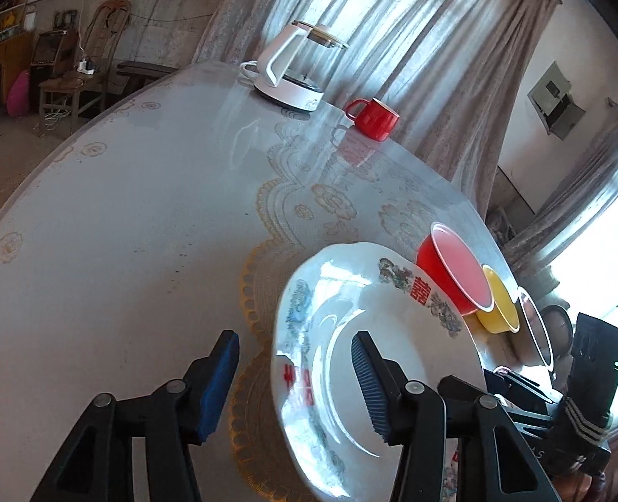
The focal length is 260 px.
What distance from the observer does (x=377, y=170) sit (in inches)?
17.30

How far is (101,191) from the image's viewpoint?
0.477ft

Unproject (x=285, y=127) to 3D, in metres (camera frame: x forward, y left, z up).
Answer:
(0.363, 0.034, 0.187)

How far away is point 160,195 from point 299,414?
0.574ft

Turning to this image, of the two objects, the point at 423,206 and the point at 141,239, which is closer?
the point at 141,239

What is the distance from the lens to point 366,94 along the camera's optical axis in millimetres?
1489

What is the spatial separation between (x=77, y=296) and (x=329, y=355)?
158mm

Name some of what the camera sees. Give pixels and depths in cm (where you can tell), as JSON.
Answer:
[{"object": "metal bowl", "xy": [533, 327]}, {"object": "plate", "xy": [327, 310], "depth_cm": 16.5}]

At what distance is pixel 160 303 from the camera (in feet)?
0.418

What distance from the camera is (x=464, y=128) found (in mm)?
1418

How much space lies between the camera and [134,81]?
1.146 metres

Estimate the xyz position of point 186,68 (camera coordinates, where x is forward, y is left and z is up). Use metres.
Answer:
(0.383, 0.236, 0.372)

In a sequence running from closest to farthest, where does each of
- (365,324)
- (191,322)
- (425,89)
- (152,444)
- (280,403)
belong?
(152,444)
(280,403)
(191,322)
(365,324)
(425,89)

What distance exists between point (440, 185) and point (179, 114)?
679 millimetres

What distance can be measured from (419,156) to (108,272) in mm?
1893

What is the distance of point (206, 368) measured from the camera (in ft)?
0.254

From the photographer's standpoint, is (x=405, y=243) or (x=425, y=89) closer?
(x=405, y=243)

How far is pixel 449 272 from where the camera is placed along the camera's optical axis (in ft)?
0.702
